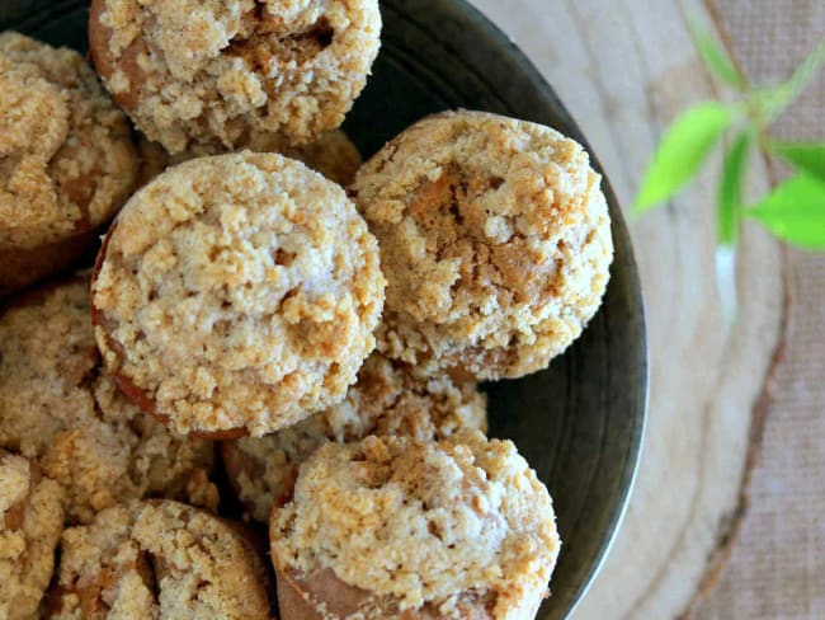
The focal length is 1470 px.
**Question:** check: width of the baked good at pixel (236, 295) < 10 centimetres? Return a boolean.
**Answer:** True

